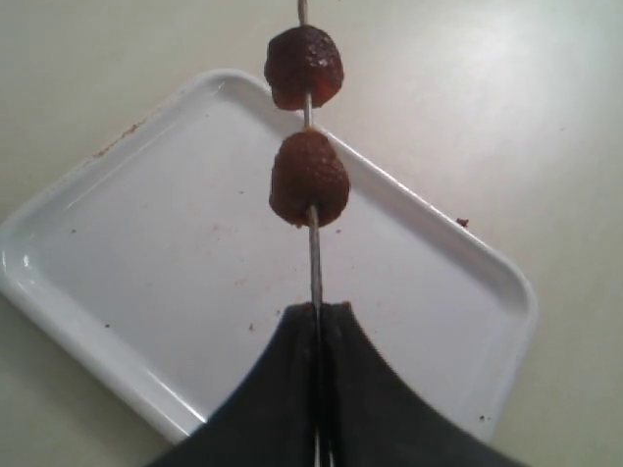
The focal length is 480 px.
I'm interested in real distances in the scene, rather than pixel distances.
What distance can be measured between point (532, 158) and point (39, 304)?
340mm

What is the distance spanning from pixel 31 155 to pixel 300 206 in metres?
0.23

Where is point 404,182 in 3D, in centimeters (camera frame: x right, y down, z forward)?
(6.4, -3.5, 33.1)

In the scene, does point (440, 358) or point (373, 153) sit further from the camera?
point (373, 153)

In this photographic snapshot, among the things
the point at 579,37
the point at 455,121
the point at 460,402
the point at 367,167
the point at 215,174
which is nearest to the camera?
the point at 460,402

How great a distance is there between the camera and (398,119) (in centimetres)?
35.7

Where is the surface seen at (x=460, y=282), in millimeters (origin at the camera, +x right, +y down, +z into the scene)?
(93, 30, 304)

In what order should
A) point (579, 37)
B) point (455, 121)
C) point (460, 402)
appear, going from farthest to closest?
point (579, 37)
point (455, 121)
point (460, 402)

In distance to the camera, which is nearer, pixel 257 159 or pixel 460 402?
pixel 460 402

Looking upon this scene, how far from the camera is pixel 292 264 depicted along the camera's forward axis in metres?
0.28

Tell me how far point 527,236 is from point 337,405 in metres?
0.29

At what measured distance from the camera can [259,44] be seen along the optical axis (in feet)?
1.18

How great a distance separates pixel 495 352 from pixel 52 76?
32.2 centimetres

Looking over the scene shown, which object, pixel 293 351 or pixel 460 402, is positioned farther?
pixel 460 402

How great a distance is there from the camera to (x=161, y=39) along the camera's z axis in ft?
1.11

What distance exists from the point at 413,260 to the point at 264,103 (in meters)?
0.14

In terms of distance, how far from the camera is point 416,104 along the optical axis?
0.37 m

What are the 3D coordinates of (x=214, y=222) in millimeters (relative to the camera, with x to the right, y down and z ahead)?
(-57, -7, 284)

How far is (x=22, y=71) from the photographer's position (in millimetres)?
302

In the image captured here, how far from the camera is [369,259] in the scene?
11.65 inches

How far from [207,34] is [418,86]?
6.53 inches

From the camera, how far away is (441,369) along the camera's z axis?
27.6 cm

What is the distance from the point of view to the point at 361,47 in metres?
0.38
